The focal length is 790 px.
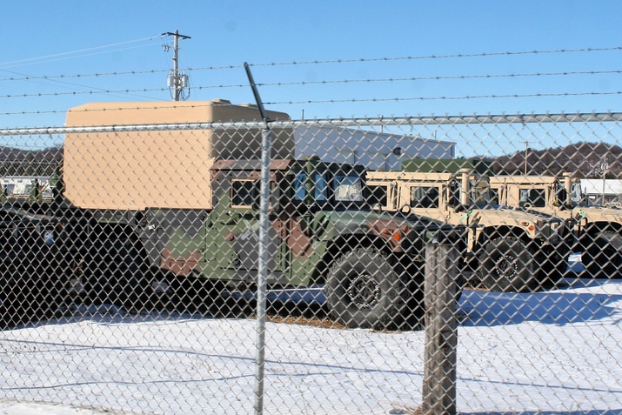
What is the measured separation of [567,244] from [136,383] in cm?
942

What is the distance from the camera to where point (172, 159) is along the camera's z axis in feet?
35.8

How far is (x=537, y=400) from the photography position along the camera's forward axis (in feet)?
17.4

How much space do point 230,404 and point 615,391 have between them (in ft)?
8.78

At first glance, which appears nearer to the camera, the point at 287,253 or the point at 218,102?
the point at 287,253

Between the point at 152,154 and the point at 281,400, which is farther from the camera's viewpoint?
the point at 152,154

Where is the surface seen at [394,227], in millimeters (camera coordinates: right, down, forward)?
(858, 205, 8105)

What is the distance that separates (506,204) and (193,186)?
22.9 feet

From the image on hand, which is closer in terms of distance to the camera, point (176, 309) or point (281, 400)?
point (281, 400)

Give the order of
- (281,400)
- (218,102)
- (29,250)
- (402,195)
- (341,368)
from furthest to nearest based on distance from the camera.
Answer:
(402,195) → (218,102) → (29,250) → (341,368) → (281,400)

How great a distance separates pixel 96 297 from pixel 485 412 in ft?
19.2

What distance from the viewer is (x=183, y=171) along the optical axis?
10.8 metres

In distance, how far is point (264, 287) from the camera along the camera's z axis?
14.2 feet

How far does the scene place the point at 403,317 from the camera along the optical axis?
8062 mm

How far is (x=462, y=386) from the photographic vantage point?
18.8 feet

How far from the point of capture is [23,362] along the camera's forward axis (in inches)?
255

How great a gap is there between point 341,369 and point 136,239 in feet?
12.7

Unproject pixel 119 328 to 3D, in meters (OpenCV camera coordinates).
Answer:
(-1.97, 1.24, 8.21)

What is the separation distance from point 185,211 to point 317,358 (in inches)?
121

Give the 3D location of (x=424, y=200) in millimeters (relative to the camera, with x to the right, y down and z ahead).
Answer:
(1966, -120, 13593)

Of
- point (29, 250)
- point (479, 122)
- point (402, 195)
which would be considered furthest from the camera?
point (402, 195)

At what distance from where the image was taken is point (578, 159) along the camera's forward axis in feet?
13.9

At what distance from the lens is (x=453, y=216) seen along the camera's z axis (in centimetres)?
1337
